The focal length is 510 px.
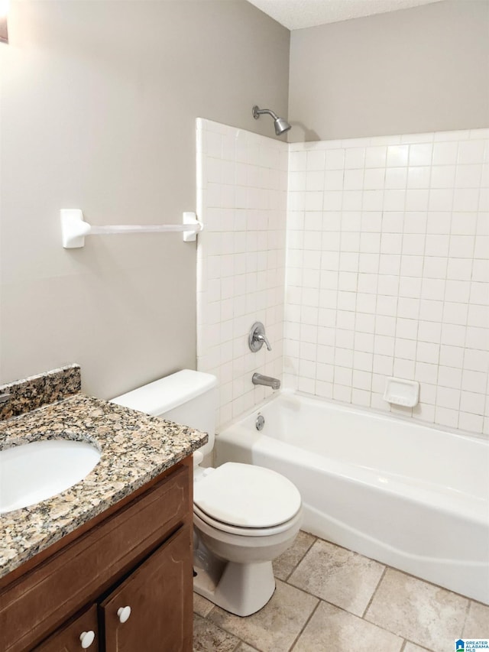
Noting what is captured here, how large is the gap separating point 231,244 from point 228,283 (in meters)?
0.19

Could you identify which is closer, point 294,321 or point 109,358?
point 109,358

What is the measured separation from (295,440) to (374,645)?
122cm

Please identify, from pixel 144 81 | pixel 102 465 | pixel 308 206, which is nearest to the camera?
pixel 102 465

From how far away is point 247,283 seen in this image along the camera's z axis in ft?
8.36

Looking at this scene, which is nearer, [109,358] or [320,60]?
[109,358]

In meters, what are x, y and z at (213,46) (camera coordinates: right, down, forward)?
(-0.13, -1.17, 2.12)

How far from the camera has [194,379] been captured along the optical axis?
2053mm

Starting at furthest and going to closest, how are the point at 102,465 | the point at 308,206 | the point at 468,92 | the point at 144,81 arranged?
1. the point at 308,206
2. the point at 468,92
3. the point at 144,81
4. the point at 102,465

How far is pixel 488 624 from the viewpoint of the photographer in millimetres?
1833

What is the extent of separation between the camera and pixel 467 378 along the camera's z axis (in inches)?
96.7

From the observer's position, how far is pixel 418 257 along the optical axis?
8.19ft

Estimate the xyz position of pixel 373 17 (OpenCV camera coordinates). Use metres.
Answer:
(0.62, -1.49, 2.44)

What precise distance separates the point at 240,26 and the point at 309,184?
2.76ft

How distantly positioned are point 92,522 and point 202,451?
1091mm

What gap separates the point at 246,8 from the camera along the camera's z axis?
229 cm

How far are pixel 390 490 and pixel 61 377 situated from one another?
4.49 ft

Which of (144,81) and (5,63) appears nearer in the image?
(5,63)

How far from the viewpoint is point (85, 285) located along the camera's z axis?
1682 mm

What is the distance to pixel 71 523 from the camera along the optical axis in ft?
3.19

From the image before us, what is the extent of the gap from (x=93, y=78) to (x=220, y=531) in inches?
60.8

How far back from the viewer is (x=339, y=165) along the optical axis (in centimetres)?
264

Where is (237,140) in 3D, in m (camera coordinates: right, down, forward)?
(-0.03, -0.85, 2.33)
